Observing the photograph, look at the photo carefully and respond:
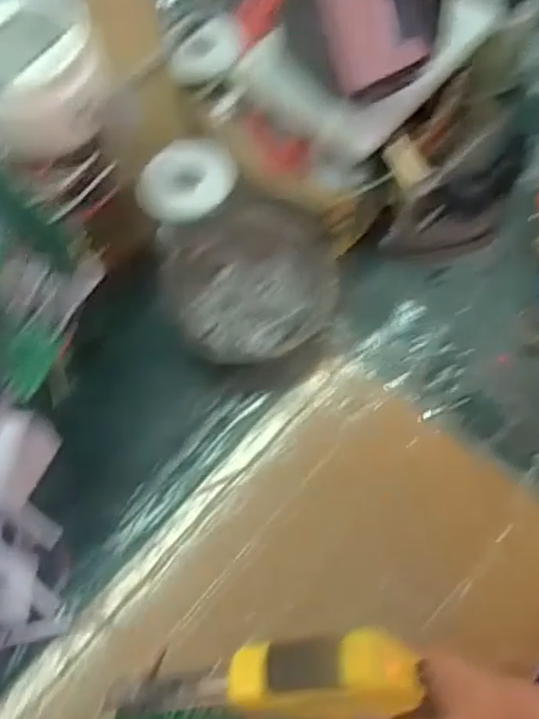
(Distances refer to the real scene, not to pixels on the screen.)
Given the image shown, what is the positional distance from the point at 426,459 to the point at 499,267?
171 millimetres

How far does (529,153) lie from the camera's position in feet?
2.050

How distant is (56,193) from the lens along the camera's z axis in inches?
17.46

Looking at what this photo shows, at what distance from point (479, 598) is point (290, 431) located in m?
0.191

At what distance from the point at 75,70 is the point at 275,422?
26.2cm

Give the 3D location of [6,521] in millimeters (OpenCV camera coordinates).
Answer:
(-157, 98, 411)

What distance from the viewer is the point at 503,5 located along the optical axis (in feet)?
1.999

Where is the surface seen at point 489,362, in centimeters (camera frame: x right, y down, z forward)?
(17.2, 0.4, 53.8)

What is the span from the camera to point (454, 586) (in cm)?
49.1

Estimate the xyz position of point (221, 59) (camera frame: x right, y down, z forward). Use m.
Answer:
(-0.038, -0.243, 0.621)

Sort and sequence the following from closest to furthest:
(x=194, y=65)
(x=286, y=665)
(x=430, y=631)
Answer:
(x=286, y=665)
(x=430, y=631)
(x=194, y=65)

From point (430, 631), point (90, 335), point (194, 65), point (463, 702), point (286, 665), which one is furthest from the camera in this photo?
point (194, 65)

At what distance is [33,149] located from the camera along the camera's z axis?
1.491ft

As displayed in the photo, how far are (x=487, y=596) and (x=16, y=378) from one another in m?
0.352

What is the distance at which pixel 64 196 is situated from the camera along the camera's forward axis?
44.5cm

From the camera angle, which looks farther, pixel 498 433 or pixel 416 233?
pixel 416 233

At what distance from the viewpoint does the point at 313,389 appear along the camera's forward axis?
53.9 centimetres

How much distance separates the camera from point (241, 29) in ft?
2.032

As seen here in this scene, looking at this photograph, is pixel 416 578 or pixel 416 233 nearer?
pixel 416 578

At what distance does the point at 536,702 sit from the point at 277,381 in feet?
0.947

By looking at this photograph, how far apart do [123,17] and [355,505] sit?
496mm

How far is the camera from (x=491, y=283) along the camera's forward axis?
566mm

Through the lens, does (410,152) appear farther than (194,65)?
No
